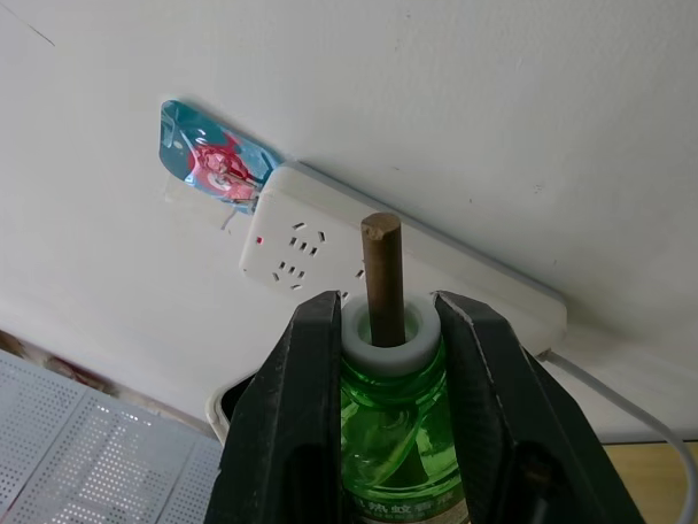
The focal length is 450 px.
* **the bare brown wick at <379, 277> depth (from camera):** 3 in
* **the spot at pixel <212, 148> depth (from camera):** 10 in
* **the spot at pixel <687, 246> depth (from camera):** 8 in
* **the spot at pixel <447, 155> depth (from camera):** 9 in
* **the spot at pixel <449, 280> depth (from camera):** 10 in
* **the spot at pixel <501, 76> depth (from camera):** 7 in
